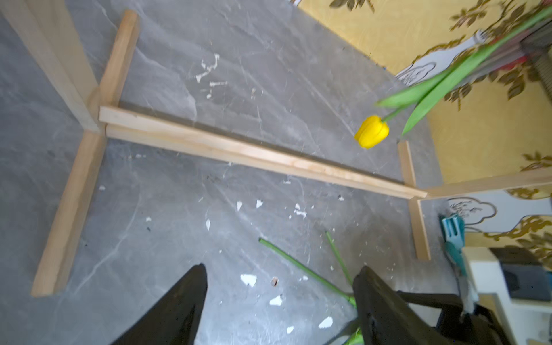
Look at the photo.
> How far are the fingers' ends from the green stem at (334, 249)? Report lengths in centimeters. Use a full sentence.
Distance from the claw tips to the green stem at (334, 249) is estimated at 25.3 cm.
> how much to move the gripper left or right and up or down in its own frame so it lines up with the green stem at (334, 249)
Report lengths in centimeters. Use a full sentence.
To center the green stem at (334, 249) on the tool axis, the gripper moves 9.4 cm right and 16.9 cm down.
